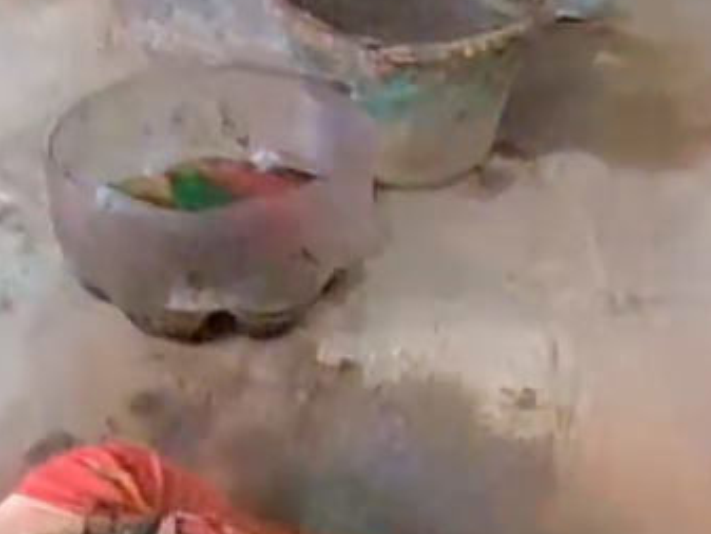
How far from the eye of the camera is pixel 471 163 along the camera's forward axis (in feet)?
3.454

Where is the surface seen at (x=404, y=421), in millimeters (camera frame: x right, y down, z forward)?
(34, 108, 838)

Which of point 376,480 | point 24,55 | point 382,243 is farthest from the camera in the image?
point 24,55

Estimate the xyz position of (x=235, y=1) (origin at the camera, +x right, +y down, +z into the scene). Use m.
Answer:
(-0.135, -0.297, 1.358)

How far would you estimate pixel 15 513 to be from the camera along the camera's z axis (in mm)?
643

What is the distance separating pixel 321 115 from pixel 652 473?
0.405 m

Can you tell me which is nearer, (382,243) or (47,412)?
(47,412)

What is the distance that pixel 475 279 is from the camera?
101.2 cm

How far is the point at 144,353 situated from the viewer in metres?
0.878

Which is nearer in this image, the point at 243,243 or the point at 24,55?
the point at 243,243

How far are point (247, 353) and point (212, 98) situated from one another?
23.6 centimetres

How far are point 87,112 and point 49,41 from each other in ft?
1.280

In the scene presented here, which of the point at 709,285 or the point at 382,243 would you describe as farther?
the point at 382,243

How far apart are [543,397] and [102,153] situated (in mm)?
432

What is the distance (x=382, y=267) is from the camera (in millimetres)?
1000

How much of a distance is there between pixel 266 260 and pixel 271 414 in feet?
0.375

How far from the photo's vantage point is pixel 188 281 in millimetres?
870

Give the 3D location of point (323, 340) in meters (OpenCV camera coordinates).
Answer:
(-0.023, 0.054, 0.883)

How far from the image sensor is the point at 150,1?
4.233 ft

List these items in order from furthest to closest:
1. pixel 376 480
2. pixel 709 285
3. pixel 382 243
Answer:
pixel 382 243 > pixel 709 285 > pixel 376 480

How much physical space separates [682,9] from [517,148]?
0.480 meters

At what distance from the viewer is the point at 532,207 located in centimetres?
105.3

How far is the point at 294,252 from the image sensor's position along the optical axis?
0.900 m
